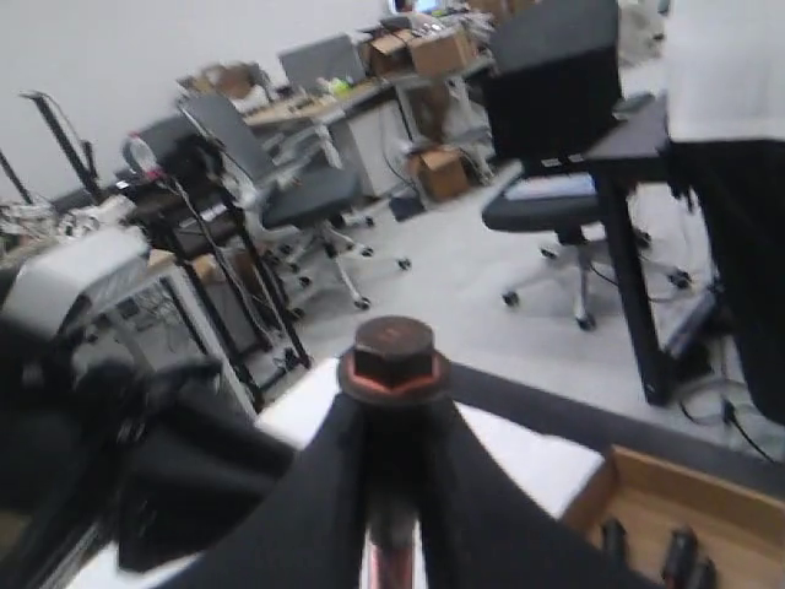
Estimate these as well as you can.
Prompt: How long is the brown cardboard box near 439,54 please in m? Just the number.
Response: 0.33

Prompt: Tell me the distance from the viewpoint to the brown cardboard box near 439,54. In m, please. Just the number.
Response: 3.17

